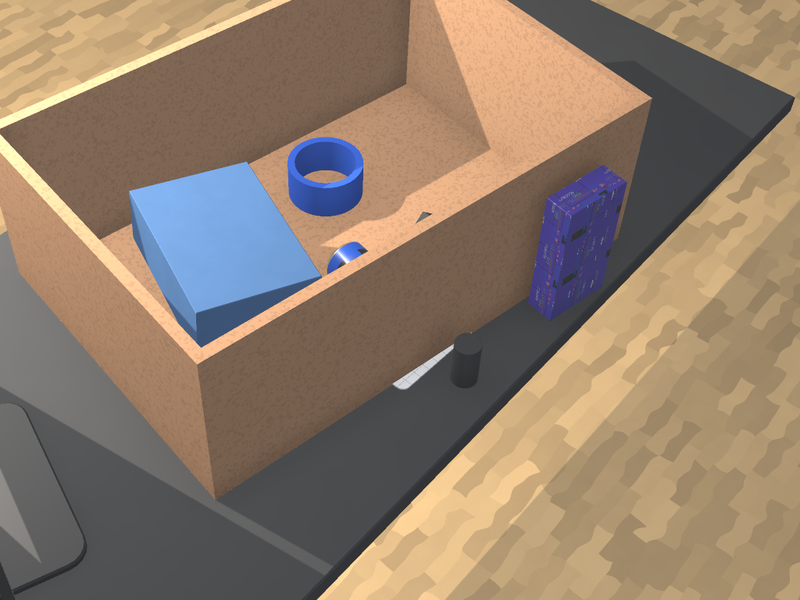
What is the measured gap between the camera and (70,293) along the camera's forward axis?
129.0cm

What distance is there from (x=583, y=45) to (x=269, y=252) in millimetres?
701

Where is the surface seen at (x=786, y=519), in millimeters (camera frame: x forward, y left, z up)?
(2268, -719, -410)

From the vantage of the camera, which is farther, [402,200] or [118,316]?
[402,200]

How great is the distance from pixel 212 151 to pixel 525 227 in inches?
16.63

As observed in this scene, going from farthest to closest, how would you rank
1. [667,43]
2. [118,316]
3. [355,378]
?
[667,43] > [355,378] > [118,316]

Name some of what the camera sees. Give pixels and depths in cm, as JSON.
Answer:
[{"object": "box", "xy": [218, 249], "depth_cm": 128.7}]

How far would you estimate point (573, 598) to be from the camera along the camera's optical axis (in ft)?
7.03

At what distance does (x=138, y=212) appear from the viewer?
4.353 ft

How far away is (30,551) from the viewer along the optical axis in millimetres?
1176

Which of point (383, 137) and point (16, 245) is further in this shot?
point (383, 137)

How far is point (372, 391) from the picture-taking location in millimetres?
1319

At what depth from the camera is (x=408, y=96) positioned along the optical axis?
166.8 cm

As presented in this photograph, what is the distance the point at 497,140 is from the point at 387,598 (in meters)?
0.92

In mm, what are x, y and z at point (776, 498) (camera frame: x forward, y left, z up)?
(2299, -710, -374)

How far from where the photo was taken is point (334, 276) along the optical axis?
3.760ft

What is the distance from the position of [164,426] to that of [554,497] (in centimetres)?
118.3

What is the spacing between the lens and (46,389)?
1.32 metres
